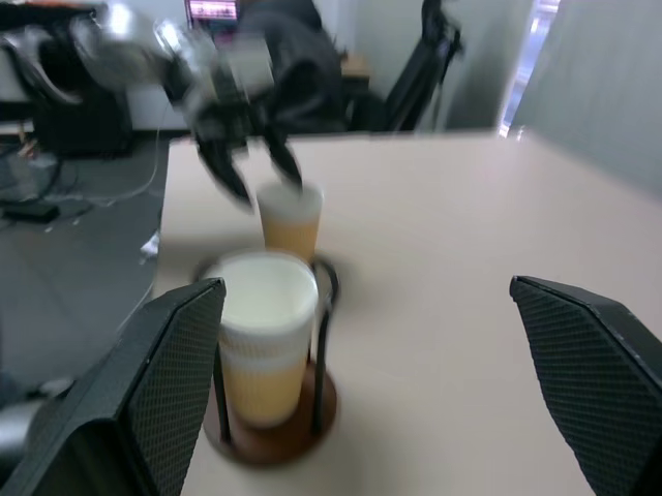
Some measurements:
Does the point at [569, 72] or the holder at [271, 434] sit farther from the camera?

point at [569, 72]

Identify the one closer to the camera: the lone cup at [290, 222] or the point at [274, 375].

point at [274, 375]

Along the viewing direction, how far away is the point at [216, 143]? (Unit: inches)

14.7

